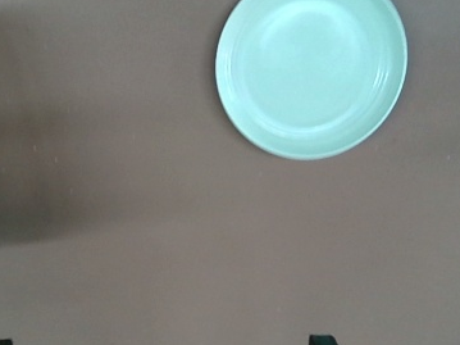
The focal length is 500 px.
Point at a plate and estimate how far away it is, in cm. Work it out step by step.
Position in the image: (313, 51)
Endpoints: (217, 61), (406, 61)
Size in the image = 406 - 217 = 189 px
True size ~ 19.9 cm
Depth = focal length * true size / size in the image = 500 * 19.9 / 189 = 52.6 cm
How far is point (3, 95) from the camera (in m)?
0.552
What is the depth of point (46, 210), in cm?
59.1
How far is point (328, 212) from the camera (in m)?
0.587
